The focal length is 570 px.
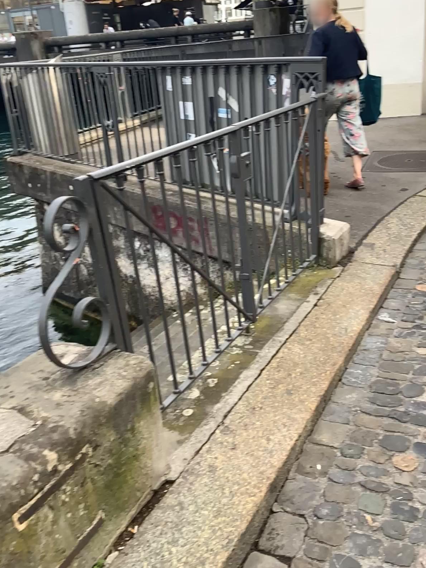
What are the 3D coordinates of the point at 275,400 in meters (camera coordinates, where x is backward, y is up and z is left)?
(-2.38, -0.48, -0.26)

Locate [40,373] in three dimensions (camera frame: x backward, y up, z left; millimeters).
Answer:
(-1834, -282, 545)

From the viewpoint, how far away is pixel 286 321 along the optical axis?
2.93 m

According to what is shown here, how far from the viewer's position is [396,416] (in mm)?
2278

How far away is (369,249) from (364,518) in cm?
229

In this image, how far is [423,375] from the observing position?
2515 millimetres

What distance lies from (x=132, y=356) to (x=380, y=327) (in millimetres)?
1521

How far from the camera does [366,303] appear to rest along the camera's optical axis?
10.2ft

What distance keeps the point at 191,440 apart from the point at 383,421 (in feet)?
2.49

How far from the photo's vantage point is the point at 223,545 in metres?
1.73

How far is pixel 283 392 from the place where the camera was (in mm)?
2426

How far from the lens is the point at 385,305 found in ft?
10.3

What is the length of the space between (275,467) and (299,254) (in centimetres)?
202

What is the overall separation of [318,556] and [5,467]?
96 centimetres

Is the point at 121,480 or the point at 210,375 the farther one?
the point at 210,375

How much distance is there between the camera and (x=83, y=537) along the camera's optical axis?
1.68 meters

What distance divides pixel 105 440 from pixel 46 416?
180 mm

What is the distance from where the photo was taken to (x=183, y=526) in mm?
1804

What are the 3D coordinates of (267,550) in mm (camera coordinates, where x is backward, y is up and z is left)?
(-1769, -824, -167)
